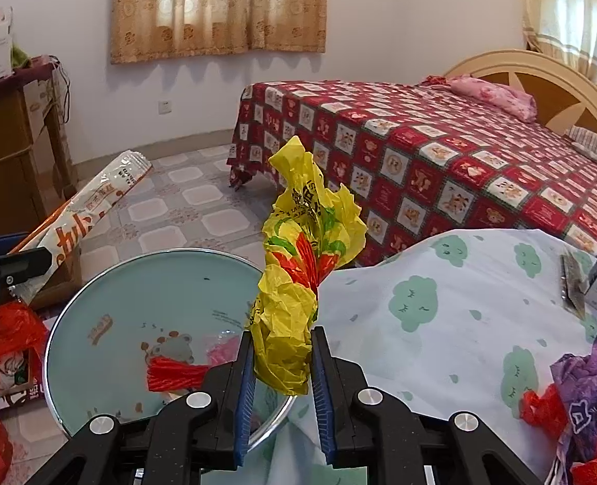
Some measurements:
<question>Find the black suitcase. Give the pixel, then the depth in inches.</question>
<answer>I can't spot any black suitcase.</answer>
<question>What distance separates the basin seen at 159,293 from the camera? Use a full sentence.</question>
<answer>Looking through the camera, the basin seen at 159,293 is about 12.7 in away.</answer>
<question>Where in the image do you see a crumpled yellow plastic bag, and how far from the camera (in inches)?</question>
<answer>301,272, 4.9 in</answer>
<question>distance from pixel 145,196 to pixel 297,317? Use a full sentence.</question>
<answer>The direct distance between pixel 145,196 and pixel 297,317 works out to 66.9 in.</answer>
